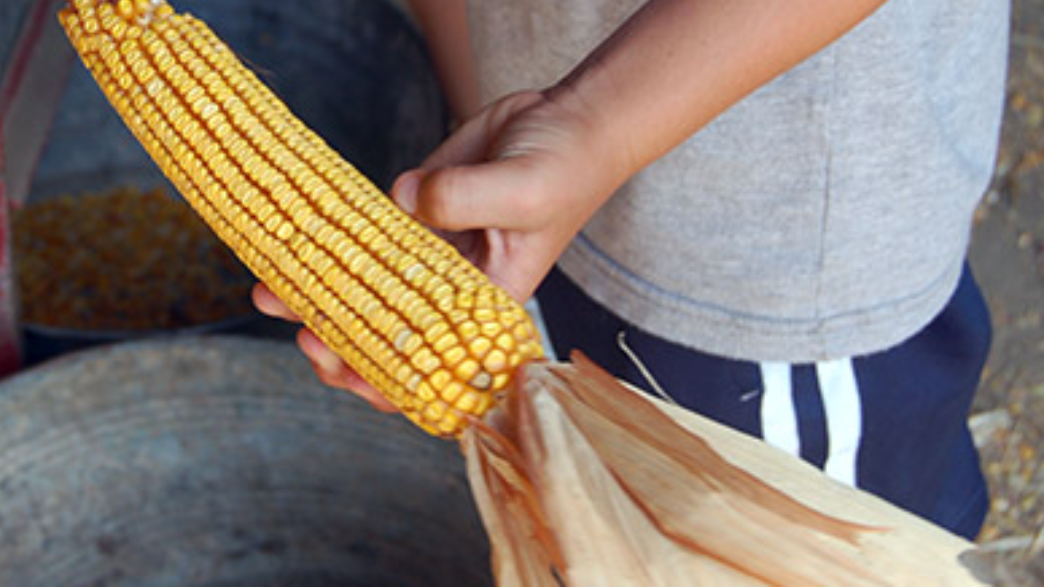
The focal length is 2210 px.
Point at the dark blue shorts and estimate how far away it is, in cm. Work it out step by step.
Pixel: (822, 399)
Edge pixels: (547, 324), (972, 442)
Size in pixels = sqrt((972 - 547)**2 + (442 - 324)**2) = 441 px
True size ~ 25.0 cm
Depth = focal length * true size / size in pixels = 2210 * 25.0 / 441 = 125.3 cm
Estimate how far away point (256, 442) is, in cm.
165.1
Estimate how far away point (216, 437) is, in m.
1.646
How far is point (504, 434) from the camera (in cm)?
103.0
